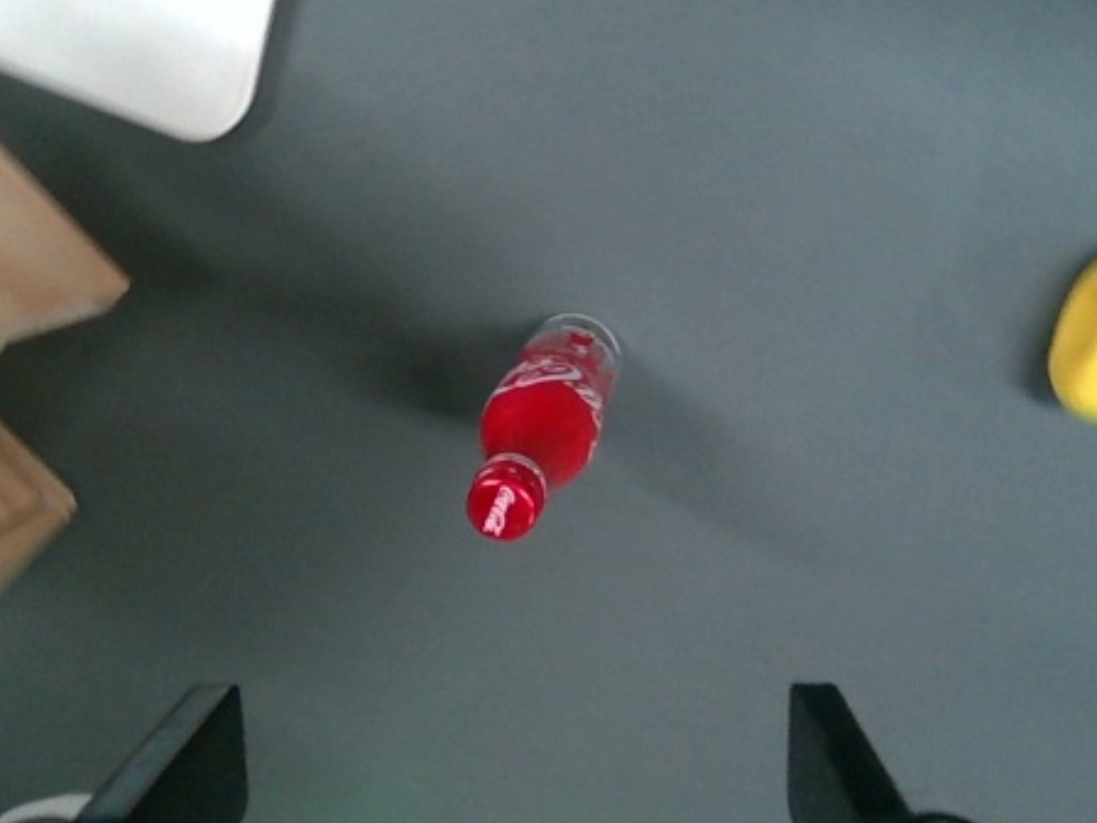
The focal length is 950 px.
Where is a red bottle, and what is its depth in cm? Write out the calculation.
Location: (544, 405)
Edge pixels: (486, 411), (596, 444)
Span in pixels = √((596 − 486)² + (444 − 411)²) = 115 px
Actual span ≈ 5.1 cm
Distance = focal length × actual span ÷ span in pixels = 950 × 5.1 ÷ 115 = 42.1 cm
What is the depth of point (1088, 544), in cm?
51.7
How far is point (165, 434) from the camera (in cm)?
58.7
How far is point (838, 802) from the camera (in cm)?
11.0
